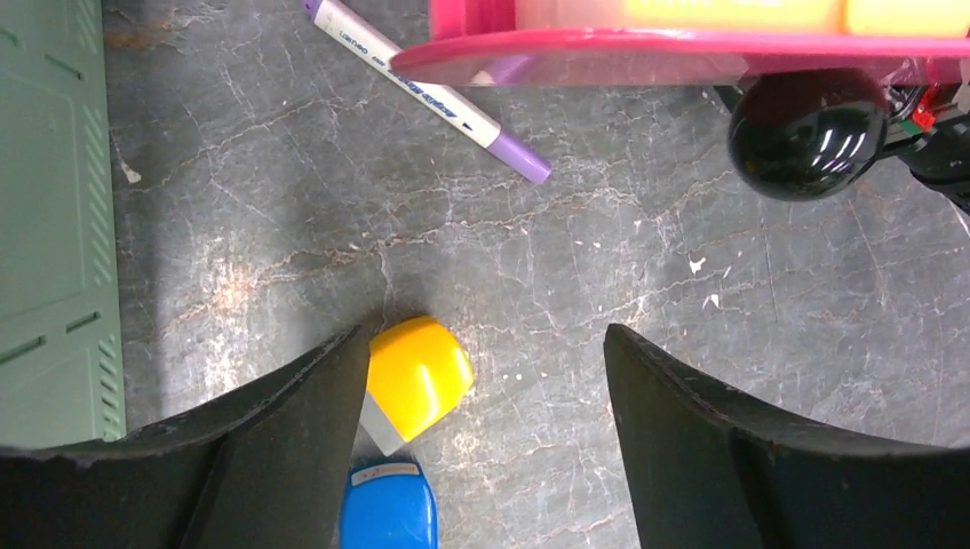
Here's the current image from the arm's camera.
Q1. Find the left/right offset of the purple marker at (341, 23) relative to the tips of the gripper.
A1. Around 5.6 centimetres left.

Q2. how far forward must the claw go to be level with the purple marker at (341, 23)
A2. 11.8 centimetres more.

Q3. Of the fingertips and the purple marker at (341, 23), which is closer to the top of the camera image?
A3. The purple marker at (341, 23) is nearer the top of the camera image than the fingertips.

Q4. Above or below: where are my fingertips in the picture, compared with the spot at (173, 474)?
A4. In the picture, the fingertips are above the spot at (173, 474).

